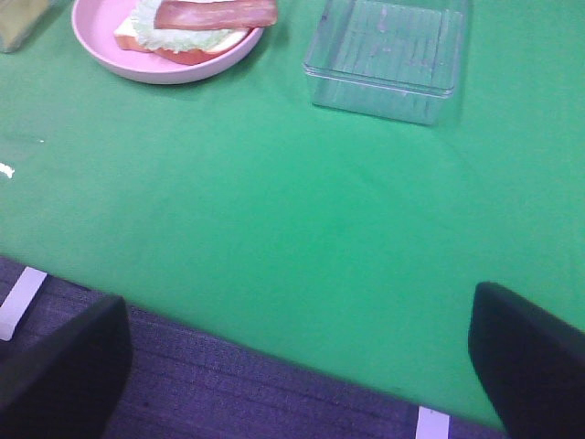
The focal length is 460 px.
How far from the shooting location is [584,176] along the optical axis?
14.94 inches

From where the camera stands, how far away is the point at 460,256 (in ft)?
1.136

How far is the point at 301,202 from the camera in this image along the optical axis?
0.376 m

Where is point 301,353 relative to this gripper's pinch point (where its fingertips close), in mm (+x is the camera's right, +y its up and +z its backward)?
(6, -71, -193)

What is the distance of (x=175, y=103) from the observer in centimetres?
43.7

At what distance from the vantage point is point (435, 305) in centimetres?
32.8

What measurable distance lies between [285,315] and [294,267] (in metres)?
0.038

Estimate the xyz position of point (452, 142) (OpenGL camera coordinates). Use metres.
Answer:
(0.140, 0.054, -0.402)

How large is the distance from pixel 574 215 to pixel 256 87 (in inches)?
11.63

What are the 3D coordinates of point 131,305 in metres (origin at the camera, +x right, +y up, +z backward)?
(-0.120, -0.076, -0.342)

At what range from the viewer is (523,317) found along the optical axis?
9.9cm

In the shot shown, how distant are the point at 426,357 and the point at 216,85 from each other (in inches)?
12.06

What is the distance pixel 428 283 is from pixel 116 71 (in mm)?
338

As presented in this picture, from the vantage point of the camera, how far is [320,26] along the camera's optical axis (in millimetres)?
431

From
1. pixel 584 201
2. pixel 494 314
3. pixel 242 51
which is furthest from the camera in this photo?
pixel 242 51

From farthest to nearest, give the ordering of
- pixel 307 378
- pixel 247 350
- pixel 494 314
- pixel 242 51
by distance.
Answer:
1. pixel 242 51
2. pixel 247 350
3. pixel 307 378
4. pixel 494 314

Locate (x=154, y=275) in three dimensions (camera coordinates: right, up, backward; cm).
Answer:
(-10.5, -5.5, -34.7)

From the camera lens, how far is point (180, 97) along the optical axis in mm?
441

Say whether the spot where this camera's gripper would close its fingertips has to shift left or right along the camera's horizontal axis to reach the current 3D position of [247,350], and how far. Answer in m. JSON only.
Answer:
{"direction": "left", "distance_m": 0.033}

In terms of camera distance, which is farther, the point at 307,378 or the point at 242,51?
the point at 242,51

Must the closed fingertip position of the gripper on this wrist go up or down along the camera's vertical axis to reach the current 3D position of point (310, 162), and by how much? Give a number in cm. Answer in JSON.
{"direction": "up", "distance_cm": 6.7}

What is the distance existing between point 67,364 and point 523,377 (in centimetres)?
9.2

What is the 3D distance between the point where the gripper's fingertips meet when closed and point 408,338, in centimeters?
22.0

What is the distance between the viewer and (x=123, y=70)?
0.429 m

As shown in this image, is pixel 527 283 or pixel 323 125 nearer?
pixel 527 283

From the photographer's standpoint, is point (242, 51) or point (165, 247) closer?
point (165, 247)

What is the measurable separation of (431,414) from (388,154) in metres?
0.205
